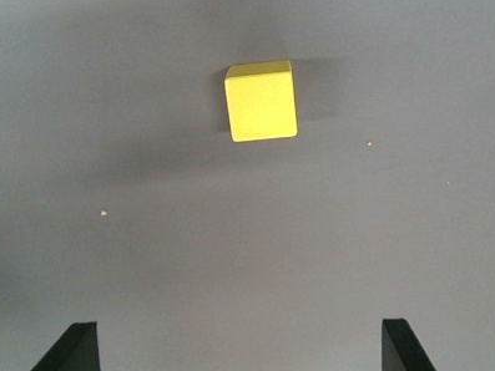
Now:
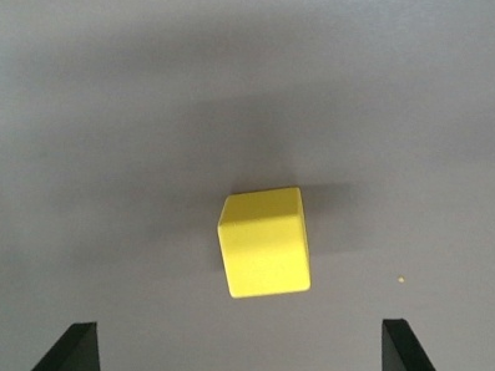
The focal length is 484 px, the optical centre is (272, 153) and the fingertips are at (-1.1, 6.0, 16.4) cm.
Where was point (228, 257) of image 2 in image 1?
[232, 104]
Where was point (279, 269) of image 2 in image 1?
[273, 117]
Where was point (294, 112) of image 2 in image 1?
out of view
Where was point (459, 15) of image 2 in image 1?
out of view
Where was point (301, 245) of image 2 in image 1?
[291, 99]
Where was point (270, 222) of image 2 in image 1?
[268, 77]
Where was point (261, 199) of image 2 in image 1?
[258, 65]
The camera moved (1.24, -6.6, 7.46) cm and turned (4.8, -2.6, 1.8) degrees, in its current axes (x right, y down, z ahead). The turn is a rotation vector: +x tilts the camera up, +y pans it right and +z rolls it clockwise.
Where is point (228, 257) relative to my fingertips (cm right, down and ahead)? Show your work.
Match in image 1: (232, 104)
Lens distortion: small
Corrected for the turn = (232, 104) rotated by (-4.8, 2.6, -1.8) degrees = (253, 146)
Parallax in y = 146 − 257 = -111 px
Pixels from centre = 146 − 153 = -7 px
Depth = (focal length × move down − pixels from centre × move ahead) / parallax = (484 × (-6.6) − (-7) × 7.46) / (-111) = (-3194.4 − (-52.22)) / (-111) = -3142.18 / (-111) = 28.3 cm
Right of the camera = (x − centre x) × depth / focal length = (228 − 272) × 28.3 / 484 = -2.6 cm
Down from the camera = (y − centre y) × depth / focal length = (257 − 153) × 28.3 / 484 = 6.1 cm
Offset = (right, down, depth) − fingertips = (-2.6, 6.1, 28.3) − (-1.1, 6.0, 16.4) = (-1.5, 0.1, 11.9) cm
Between the fingers? no
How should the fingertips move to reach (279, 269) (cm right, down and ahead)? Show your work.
Match in image 1: (273, 117)
Lens distortion: small
Corrected for the turn = (273, 117) rotated by (-4.8, 2.6, -1.8) degrees = (294, 157)
Parallax in y = 157 − 269 = -112 px
Pixels from centre = 157 − 153 = 4 px
Depth = (focal length × move down − pixels from centre × move ahead) / parallax = (484 × (-6.6) − 4 × 7.46) / (-112) = (-3194.4 − 29.84) / (-112) = -3224.24 / (-112) = 28.8 cm
Right of the camera = (x − centre x) × depth / focal length = (279 − 272) × 28.8 / 484 = 0.4 cm
Down from the camera = (y − centre y) × depth / focal length = (269 − 153) × 28.8 / 484 = 6.9 cm
Offset = (right, down, depth) − fingertips = (0.4, 6.9, 28.8) − (-1.1, 6.0, 16.4) = (1.5, 0.9, 12.4) cm
Between the fingers? no
